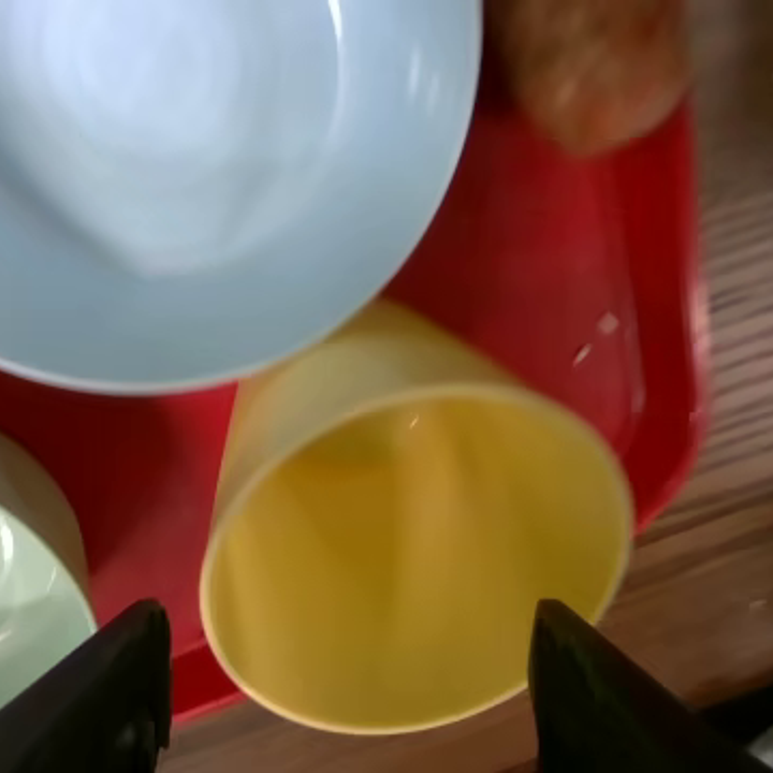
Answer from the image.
From the tips of the fingers, how far is it to the cup at (x=424, y=497)? Round it. 8 cm.
